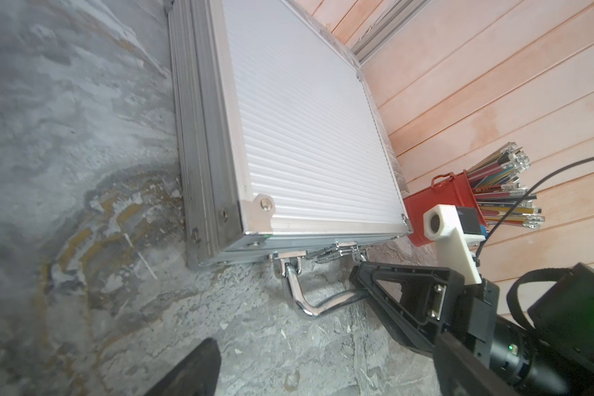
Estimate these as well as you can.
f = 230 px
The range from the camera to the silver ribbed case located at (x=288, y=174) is 138 mm.
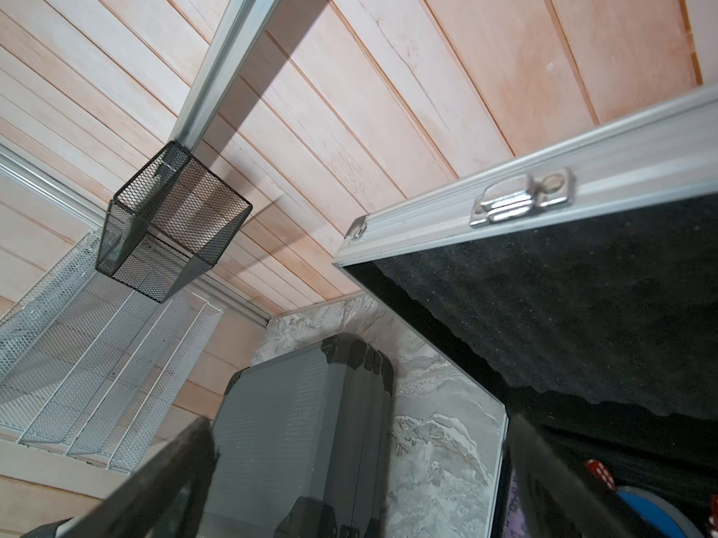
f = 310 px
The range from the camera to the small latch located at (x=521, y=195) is 117 mm.
